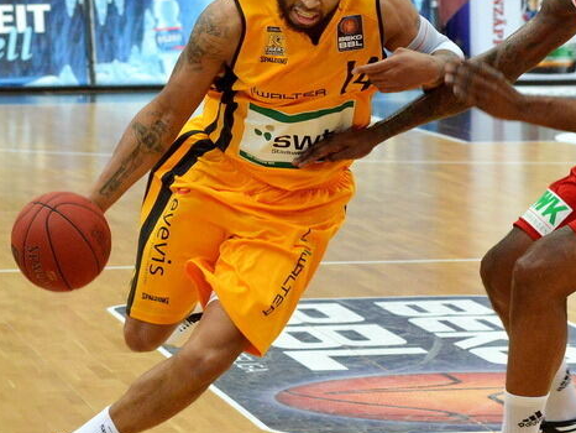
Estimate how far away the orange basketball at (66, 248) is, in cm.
501.6
